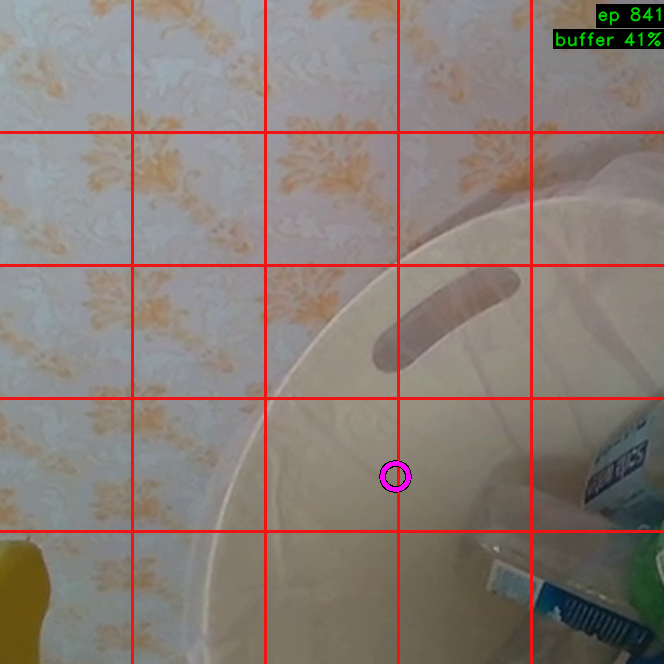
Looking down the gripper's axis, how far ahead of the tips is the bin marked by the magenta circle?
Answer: About 277 mm.
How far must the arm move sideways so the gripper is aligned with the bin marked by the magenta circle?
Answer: 27 mm left.
